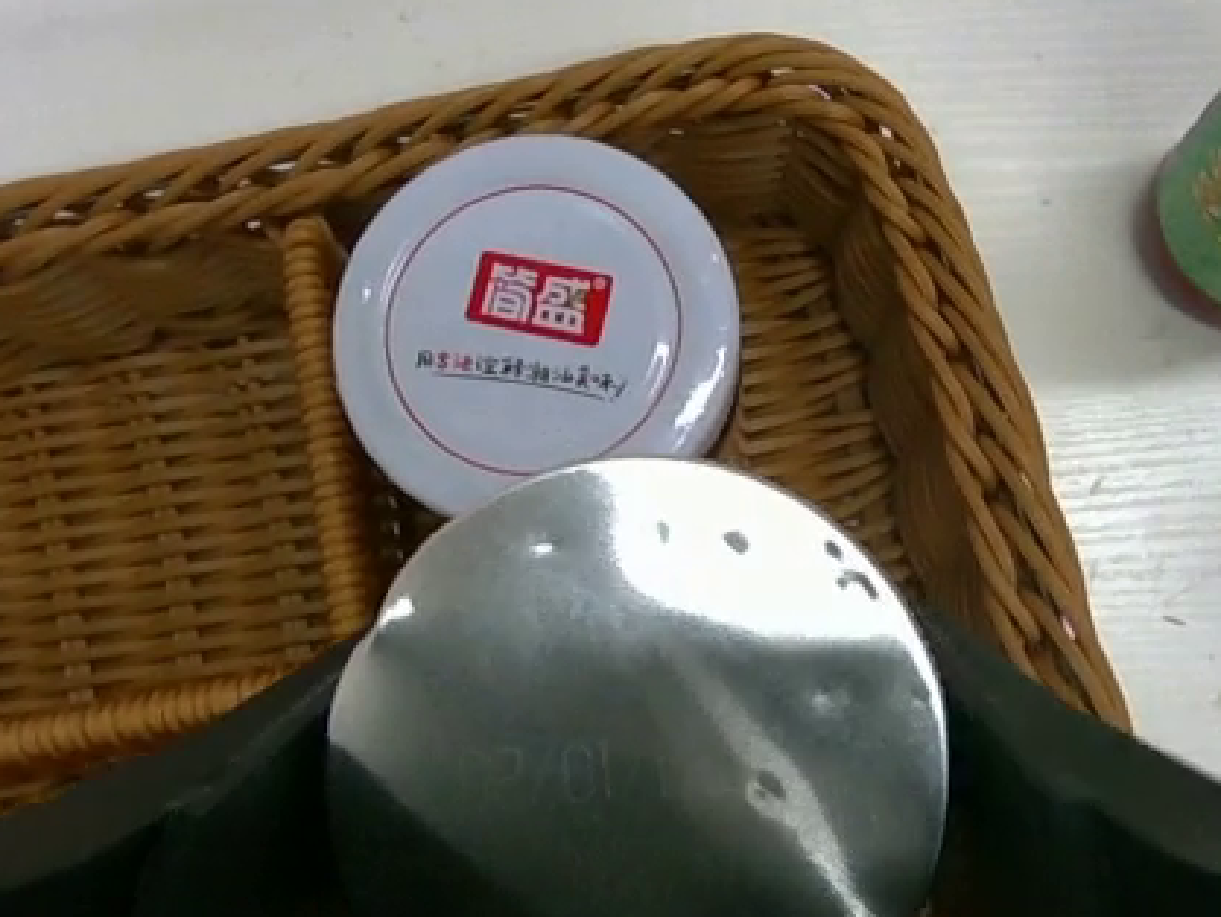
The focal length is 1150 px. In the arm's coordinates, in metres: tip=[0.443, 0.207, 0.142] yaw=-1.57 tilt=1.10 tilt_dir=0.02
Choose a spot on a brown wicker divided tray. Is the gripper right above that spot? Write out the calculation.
Brown wicker divided tray: pixel (71, 503)
Going straight down, the gripper lands at: (659, 634)
Gap right in the image ≈ -0.146 m
Gap up in the image ≈ 0.044 m
Image right, in the arm's axes = (cos(yaw), sin(yaw)) = (cos(-1.57), sin(-1.57)) = (0.001, -1.000)
Image up, in the arm's axes = (-sin(yaw), cos(yaw)) = (1.000, 0.001)
Move = gap right × image right + gap up × image up = -0.146 × (0.001, -1.000) + 0.044 × (1.000, 0.001) = (0.044, 0.146) m
New position = tip + move = (0.443, 0.207) + (0.044, 0.146) = (0.487, 0.353) m
Distance to move = √(0.044² + 0.146²) = 0.152 m
Lined up (within 0.02 m)? 0.152 ≥ 0.02, so no
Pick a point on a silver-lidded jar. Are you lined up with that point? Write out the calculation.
Silver-lidded jar: pixel (638, 725)
Going straight down, the gripper lands at: (659, 634)
Gap right in the image ≈ 0.003 m
Gap up in the image ≈ -0.013 m
Image right, in the arm's axes = (cos(yaw), sin(yaw)) = (cos(-1.57), sin(-1.57)) = (0.001, -1.000)
Image up, in the arm's axes = (-sin(yaw), cos(yaw)) = (1.000, 0.001)
Move = gap right × image right + gap up × image up = 0.003 × (0.001, -1.000) + (-0.013) × (1.000, 0.001) = (-0.013, -0.003) m
New position = tip + move = (0.443, 0.207) + (-0.013, -0.003) = (0.430, 0.204) m
Distance to move = √((-0.013)² + (-0.003)²) = 0.013 m
Lined up (within 0.02 m)? 0.013 < 0.02, so yes
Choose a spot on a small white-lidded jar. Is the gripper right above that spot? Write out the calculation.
Small white-lidded jar: pixel (538, 293)
Going straight down, the gripper lands at: (659, 634)
Gap right in the image ≈ -0.018 m
Gap up in the image ≈ 0.052 m
Image right, in the arm's axes = (cos(yaw), sin(yaw)) = (cos(-1.57), sin(-1.57)) = (0.001, -1.000)
Image up, in the arm's axes = (-sin(yaw), cos(yaw)) = (1.000, 0.001)
Move = gap right × image right + gap up × image up = -0.018 × (0.001, -1.000) + 0.052 × (1.000, 0.001) = (0.052, 0.018) m
New position = tip + move = (0.443, 0.207) + (0.052, 0.018) = (0.495, 0.225) m
Distance to move = √(0.052² + 0.018²) = 0.055 m
Lined up (within 0.02 m)? 0.055 ≥ 0.02, so no
